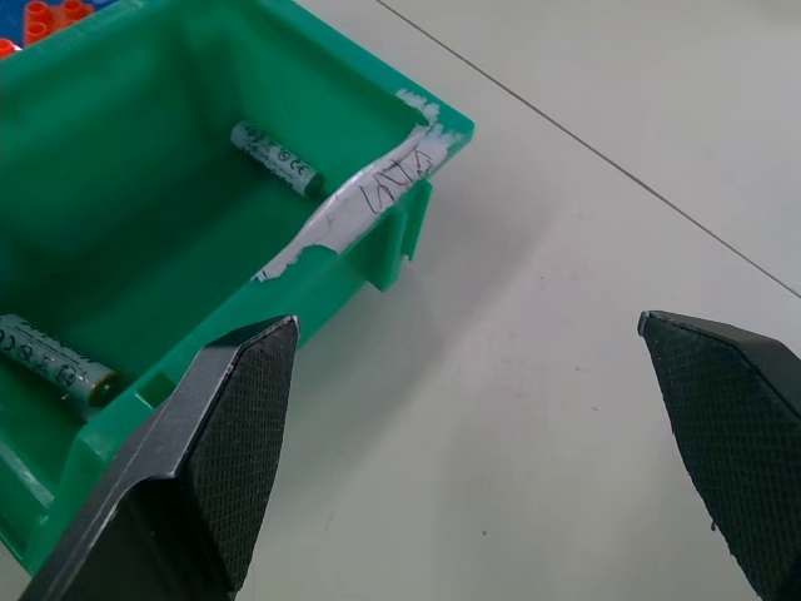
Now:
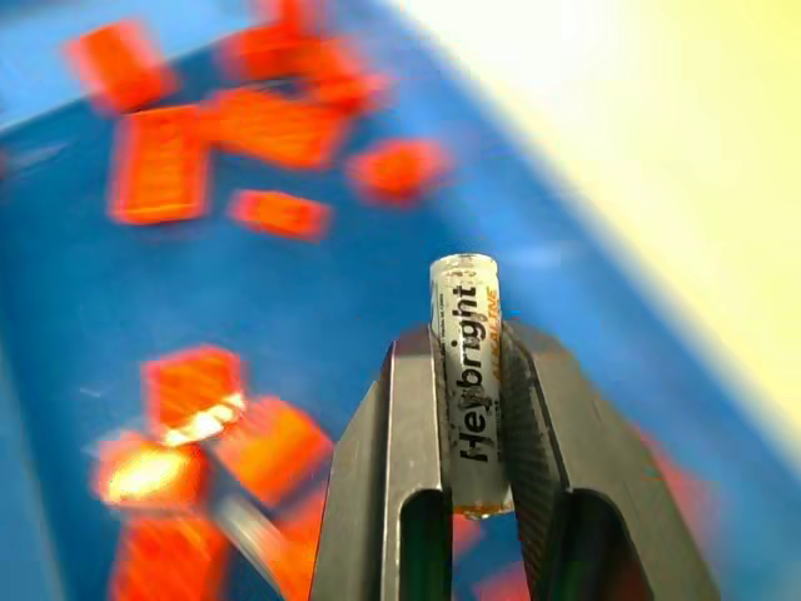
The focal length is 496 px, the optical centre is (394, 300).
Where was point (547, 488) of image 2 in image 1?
on the gripper
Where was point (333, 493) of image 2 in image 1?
on the gripper
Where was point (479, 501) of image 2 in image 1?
moved
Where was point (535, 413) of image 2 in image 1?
on the gripper
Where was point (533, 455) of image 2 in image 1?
on the gripper
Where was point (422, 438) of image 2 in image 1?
moved
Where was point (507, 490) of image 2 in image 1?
on the gripper
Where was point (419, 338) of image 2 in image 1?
on the gripper
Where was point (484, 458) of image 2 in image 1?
moved
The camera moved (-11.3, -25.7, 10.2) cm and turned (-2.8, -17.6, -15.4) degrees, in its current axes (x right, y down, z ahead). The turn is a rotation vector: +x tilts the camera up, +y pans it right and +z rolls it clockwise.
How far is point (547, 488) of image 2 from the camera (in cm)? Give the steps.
Match in image 1: it moves with the camera, so can't triangulate
Depth by eye ≈ 6.2 cm
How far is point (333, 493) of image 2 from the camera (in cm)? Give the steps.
Match in image 1: it moves with the camera, so can't triangulate
Depth by eye ≈ 6.2 cm
